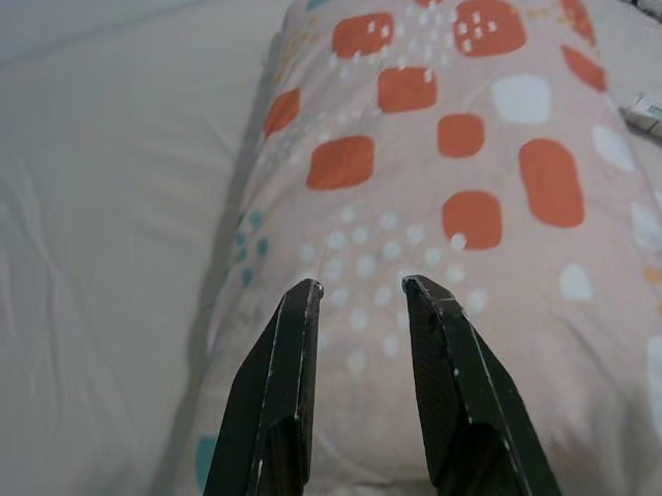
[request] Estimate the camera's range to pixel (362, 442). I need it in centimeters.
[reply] Around 27.2 centimeters
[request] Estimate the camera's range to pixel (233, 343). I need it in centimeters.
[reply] Around 32.0 centimeters
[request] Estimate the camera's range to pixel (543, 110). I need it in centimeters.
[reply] Around 34.1 centimeters
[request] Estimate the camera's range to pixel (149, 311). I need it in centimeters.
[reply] Around 45.9 centimeters
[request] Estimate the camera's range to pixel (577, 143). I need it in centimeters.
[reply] Around 33.0 centimeters
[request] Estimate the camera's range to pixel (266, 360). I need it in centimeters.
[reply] Around 7.8 centimeters
